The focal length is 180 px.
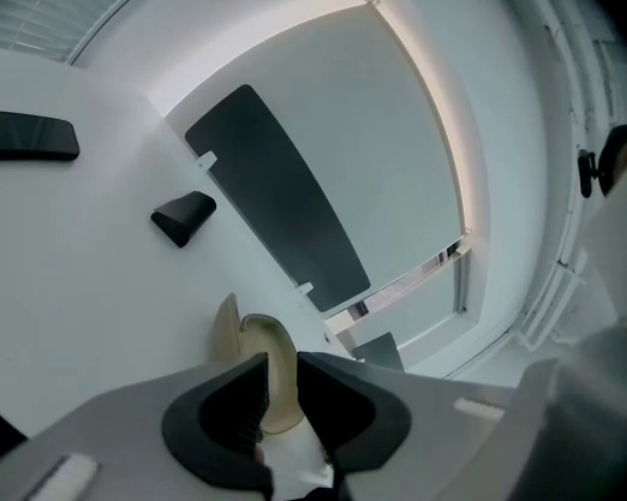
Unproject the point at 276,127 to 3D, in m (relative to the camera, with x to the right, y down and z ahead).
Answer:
(-0.089, -0.335, 0.444)

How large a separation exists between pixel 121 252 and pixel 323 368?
21.2cm

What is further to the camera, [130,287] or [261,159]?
[261,159]

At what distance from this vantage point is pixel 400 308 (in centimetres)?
116.4

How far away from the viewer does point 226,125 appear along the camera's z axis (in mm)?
413

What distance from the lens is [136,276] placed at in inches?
5.12

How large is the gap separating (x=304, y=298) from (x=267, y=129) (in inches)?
22.73

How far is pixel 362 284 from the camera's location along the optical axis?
0.702 metres

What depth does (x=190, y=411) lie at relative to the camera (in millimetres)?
35

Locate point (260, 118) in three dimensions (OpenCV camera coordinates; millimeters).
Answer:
(-130, -360, 423)

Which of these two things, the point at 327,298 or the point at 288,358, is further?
the point at 327,298

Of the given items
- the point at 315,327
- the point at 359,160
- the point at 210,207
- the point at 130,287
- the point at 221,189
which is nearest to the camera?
the point at 130,287

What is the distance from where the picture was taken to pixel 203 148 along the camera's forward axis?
0.425m

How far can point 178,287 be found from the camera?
0.178 meters

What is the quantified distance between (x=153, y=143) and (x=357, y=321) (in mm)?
1258

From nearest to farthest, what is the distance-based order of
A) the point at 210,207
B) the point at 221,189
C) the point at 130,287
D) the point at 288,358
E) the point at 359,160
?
the point at 130,287
the point at 288,358
the point at 210,207
the point at 221,189
the point at 359,160

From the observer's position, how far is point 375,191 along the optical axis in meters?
0.758

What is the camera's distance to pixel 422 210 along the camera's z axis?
843mm

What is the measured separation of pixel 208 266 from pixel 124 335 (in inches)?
6.84

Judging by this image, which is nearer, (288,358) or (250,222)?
(288,358)

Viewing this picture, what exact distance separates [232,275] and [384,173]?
0.719 meters

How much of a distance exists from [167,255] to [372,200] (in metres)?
0.765

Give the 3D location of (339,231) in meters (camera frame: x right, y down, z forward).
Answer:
(0.084, -0.063, 0.597)
